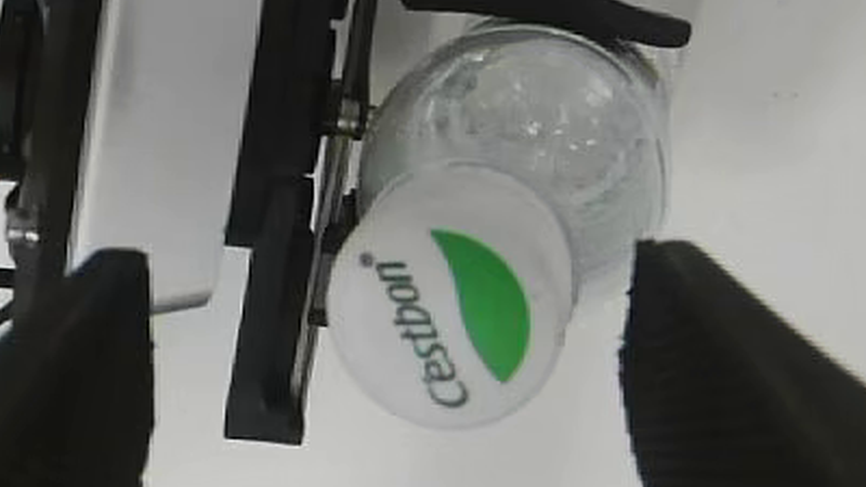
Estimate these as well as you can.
Along the gripper's forward direction, how far do the fingertips have left to the bottle at (509, 224) in centimeters? Answer in a sentence.
The fingertips would come level with the bottle at (509, 224) after a forward move of 0.9 centimetres.
Am I, at my fingertips, closer than 2 centimetres to the white cap at (451, 280)?
yep
how far sideways is the bottle at (509, 224) from the tool tip
Answer in centimeters. Answer in a sentence.
Seen from the wrist camera, the bottle at (509, 224) is offset from the fingertips by 1.4 centimetres to the right.
